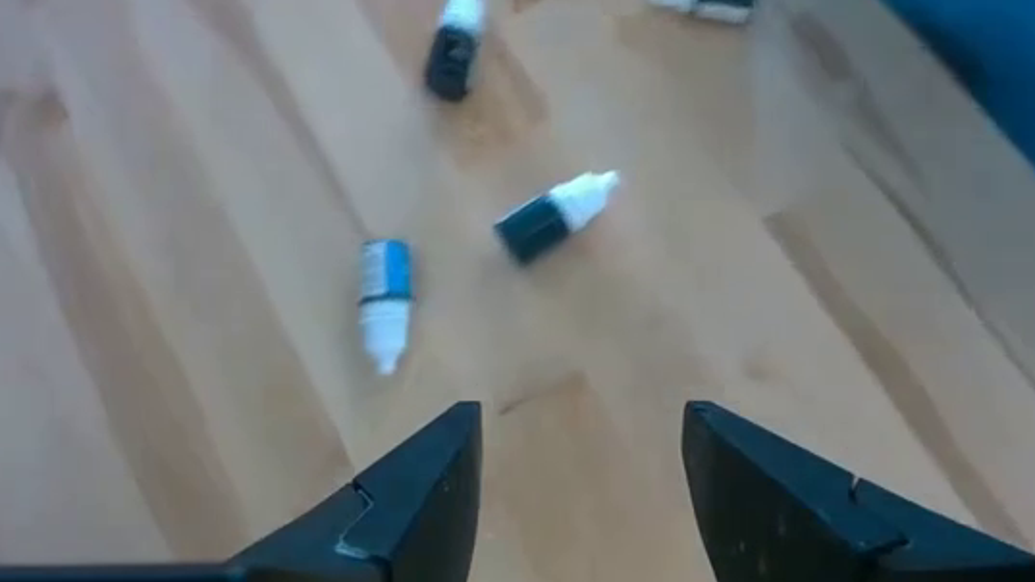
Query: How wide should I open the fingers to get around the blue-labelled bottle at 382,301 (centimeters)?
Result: ~1.8 centimeters
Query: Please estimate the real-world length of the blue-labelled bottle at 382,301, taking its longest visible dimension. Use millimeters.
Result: ~49 millimeters
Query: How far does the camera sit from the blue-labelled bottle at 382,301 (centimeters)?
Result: ~22.3 centimeters
